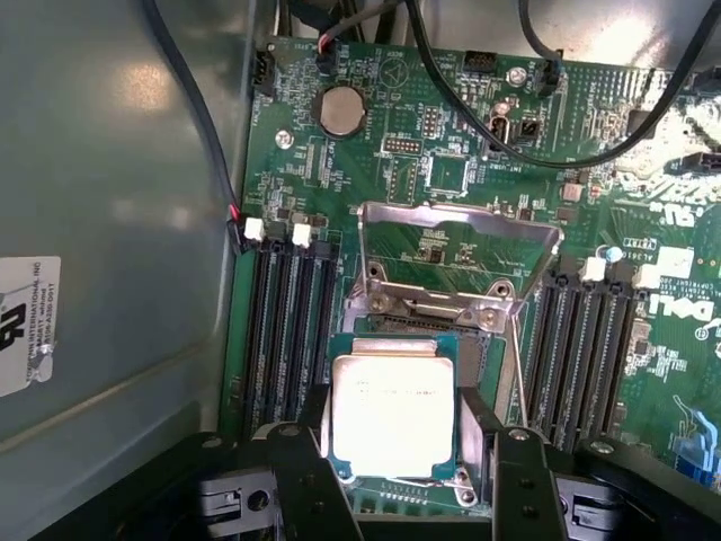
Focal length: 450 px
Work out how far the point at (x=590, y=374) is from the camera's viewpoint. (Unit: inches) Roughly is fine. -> 7 inches
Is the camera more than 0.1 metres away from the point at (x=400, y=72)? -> yes
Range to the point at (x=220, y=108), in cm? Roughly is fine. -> 17 centimetres
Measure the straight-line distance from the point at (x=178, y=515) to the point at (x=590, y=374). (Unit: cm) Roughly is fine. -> 17 centimetres
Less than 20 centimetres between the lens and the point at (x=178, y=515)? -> yes
